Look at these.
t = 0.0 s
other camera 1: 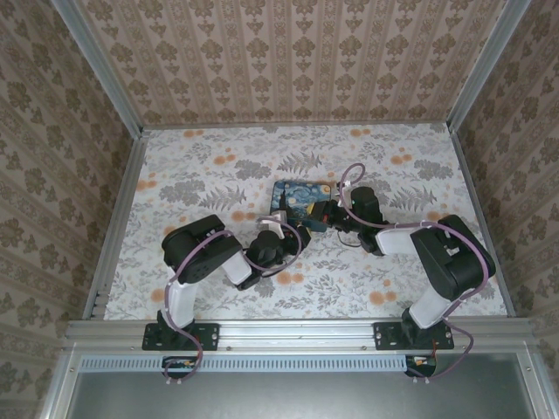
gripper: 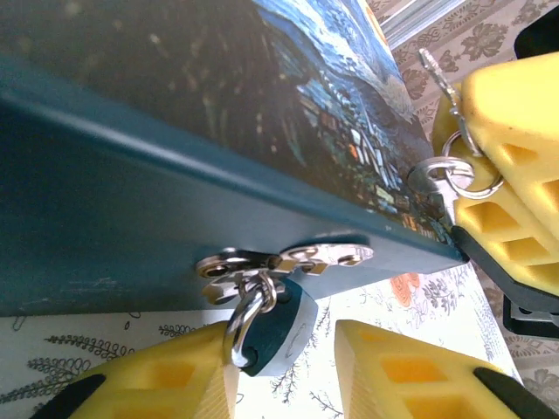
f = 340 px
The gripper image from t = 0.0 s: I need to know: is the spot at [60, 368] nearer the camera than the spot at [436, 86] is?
yes
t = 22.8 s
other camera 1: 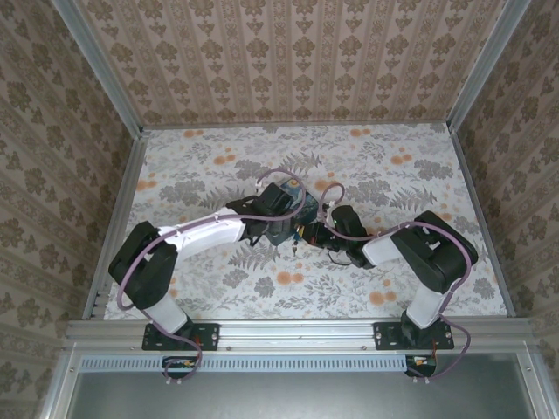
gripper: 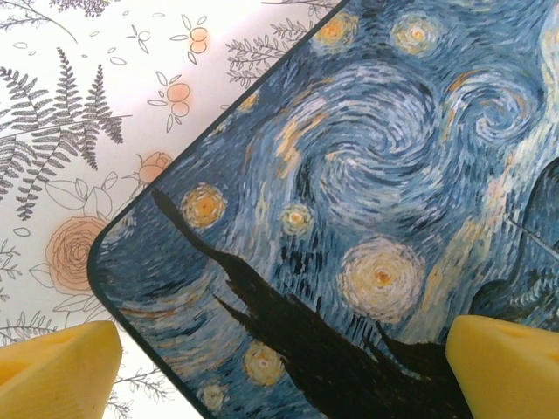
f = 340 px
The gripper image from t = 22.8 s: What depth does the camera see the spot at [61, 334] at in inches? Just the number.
3.3
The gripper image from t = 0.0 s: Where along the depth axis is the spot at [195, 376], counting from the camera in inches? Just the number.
2.5
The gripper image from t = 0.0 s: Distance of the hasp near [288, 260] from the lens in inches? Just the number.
2.6
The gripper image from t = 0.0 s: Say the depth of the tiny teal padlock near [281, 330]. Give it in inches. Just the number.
3.3
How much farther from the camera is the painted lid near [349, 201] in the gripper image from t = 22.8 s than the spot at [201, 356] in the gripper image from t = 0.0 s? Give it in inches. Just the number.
1.1
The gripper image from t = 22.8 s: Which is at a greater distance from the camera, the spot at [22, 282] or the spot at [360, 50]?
spot at [22, 282]
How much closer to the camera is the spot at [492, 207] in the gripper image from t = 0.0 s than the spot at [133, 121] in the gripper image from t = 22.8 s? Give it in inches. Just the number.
3.8
